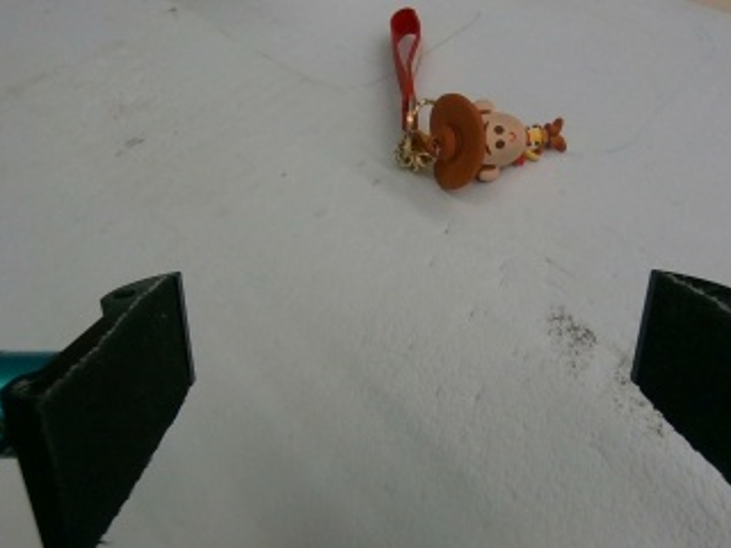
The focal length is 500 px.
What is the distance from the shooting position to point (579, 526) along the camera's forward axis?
0.472 feet

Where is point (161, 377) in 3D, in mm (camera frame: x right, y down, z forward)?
(-34, 17, 82)

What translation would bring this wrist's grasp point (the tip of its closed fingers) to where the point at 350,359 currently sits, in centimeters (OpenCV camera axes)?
(-1.2, 2.4, 6.2)

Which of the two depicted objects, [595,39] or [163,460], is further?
[595,39]

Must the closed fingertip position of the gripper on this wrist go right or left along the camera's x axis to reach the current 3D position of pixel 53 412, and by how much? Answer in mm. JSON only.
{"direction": "left", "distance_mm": 44}

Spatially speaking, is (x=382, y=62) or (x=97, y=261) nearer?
(x=97, y=261)

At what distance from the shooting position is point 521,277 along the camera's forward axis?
0.649ft

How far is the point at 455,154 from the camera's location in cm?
21.6

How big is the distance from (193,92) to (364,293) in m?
0.17

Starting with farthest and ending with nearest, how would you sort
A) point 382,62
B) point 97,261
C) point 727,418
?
point 382,62, point 97,261, point 727,418

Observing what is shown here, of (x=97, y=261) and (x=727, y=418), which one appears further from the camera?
(x=97, y=261)

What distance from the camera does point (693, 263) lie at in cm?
20.3

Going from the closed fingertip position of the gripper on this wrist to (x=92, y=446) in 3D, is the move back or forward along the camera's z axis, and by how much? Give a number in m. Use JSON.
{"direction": "back", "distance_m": 0.048}

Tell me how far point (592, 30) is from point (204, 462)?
0.33m

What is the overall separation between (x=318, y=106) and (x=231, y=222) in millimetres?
92

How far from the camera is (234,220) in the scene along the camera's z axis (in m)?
0.21

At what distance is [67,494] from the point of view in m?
0.06

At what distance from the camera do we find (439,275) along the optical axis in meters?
0.20

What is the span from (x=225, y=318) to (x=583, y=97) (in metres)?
0.23

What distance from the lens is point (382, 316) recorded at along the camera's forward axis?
7.30 inches

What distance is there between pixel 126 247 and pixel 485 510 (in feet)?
0.55

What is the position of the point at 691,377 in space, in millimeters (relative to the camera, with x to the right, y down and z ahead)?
(54, 17, 82)

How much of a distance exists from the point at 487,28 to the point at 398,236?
0.19m

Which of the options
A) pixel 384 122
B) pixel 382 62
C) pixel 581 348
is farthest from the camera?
pixel 382 62

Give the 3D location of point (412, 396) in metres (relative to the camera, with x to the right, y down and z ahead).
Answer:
(0.016, 0.041, 0.167)

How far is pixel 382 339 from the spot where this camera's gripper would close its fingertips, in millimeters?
69

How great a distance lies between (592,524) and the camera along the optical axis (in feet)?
0.47
